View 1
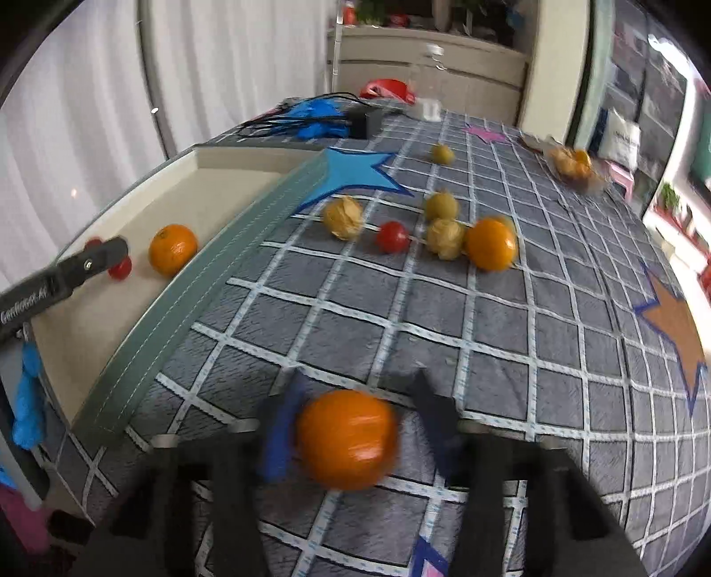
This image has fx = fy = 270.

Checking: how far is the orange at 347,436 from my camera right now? About 8.4 cm from the camera.
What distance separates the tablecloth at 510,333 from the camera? About 14.3 cm from the camera.
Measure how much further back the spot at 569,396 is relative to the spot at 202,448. by 5.2 cm
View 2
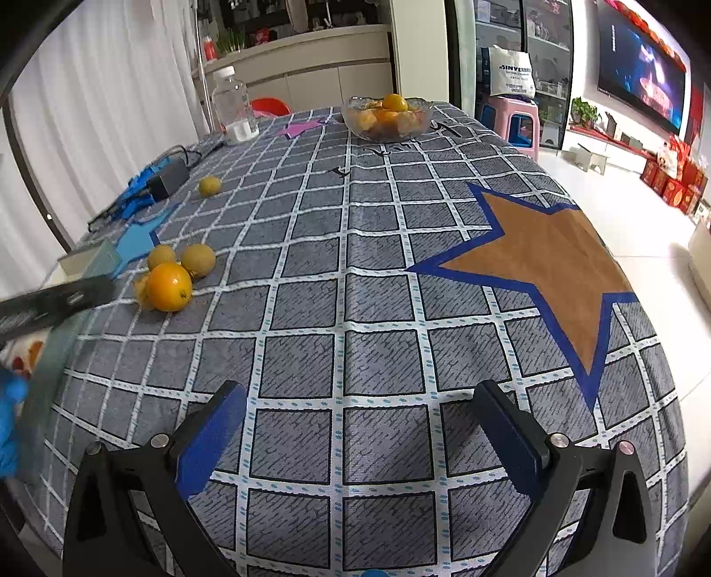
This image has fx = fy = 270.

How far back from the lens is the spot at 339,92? Somewhere near 117.7 cm.
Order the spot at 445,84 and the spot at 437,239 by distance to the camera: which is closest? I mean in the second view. I'd say the spot at 437,239.
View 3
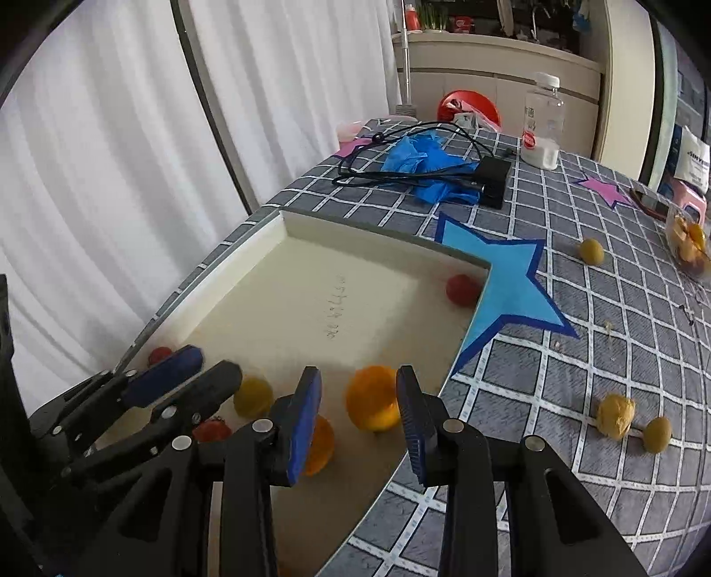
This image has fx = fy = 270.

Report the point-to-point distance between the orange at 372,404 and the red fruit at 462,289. About 10.6 cm.
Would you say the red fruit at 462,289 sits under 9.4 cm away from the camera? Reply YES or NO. NO
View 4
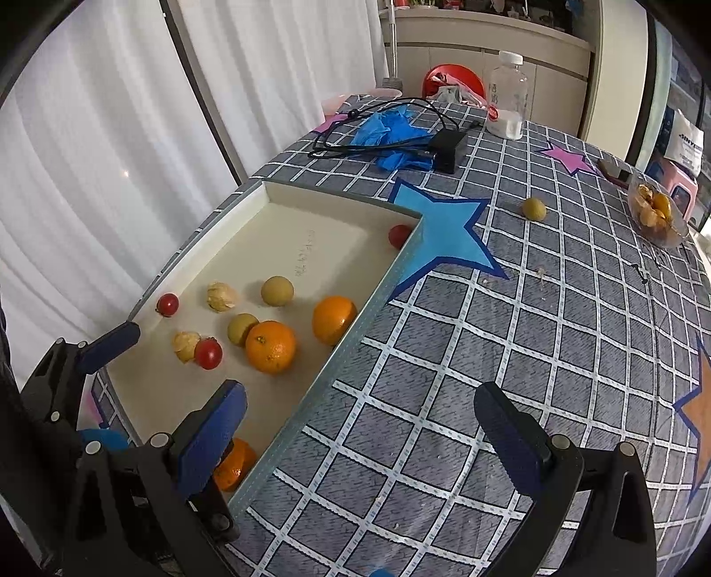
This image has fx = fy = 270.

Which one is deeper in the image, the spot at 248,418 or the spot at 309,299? I think the spot at 309,299.
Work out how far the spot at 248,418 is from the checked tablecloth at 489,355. Close to 18.3 cm.
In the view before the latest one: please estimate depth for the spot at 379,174 About 29.5 cm.
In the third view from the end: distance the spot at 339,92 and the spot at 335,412 That's roughly 161.1 cm.
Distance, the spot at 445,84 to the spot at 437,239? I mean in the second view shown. Around 145.1 cm.
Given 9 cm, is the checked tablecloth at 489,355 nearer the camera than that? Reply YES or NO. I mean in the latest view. NO
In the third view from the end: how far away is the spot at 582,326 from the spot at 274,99 ~149.4 cm
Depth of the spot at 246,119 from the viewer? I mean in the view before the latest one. Maybe 53.7 cm.
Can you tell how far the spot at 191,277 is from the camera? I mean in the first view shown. That's 13.2 cm.
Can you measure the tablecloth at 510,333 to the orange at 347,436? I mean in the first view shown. That's roughly 11.3 cm.
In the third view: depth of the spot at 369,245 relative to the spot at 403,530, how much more Approximately 11.7 cm.
